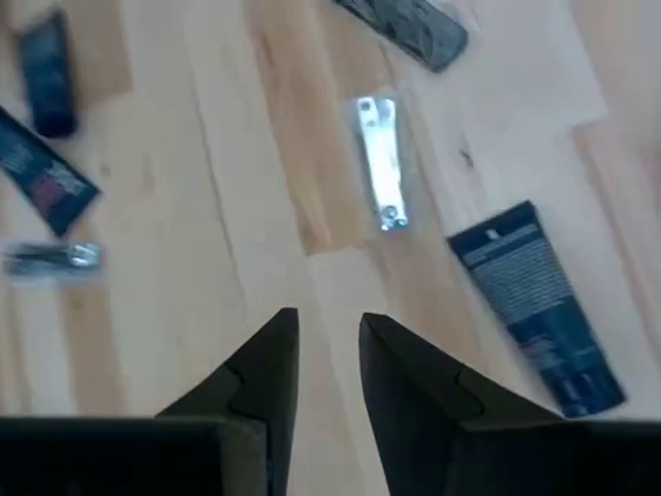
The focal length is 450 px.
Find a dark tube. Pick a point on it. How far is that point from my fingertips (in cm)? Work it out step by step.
Where the fingertips would meet: pixel (330, 326), depth ≈ 10.9 cm
Dark tube: pixel (532, 312), depth ≈ 21.3 cm
Ahead = object depth - fingertip depth = 21.3 - 10.9 = 10.4 cm
Right of the fingertips ≈ 10.7 cm
Down from the fingertips ≈ 1.1 cm
Straight-line distance = √(ahead² + right² + down²) = √(10.4² + 10.7² + 1.1²) = 15.0 cm
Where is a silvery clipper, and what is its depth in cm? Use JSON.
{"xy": [380, 160], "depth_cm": 25.5}
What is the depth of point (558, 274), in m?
0.216
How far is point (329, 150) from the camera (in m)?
0.268
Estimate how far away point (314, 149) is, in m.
0.270
